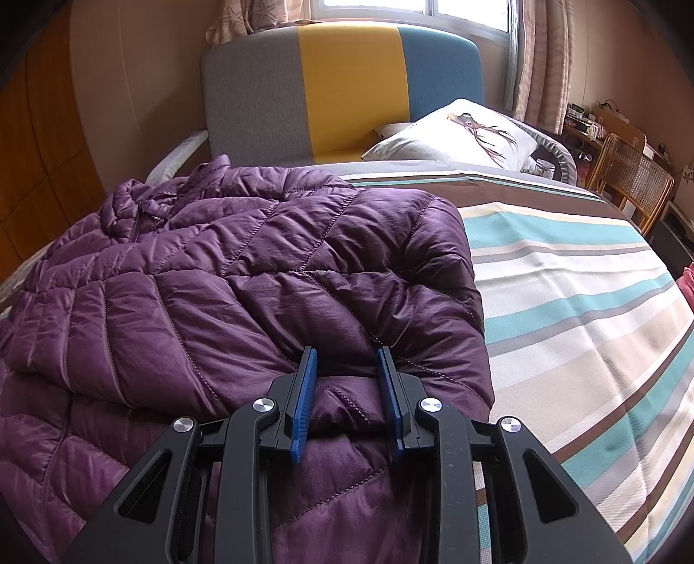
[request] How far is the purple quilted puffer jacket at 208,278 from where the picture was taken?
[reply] 136mm
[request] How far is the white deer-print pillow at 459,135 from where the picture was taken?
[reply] 543mm
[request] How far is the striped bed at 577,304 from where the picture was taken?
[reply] 155mm
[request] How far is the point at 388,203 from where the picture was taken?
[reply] 168mm
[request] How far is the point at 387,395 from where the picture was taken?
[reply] 92mm
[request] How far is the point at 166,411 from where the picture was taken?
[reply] 96mm
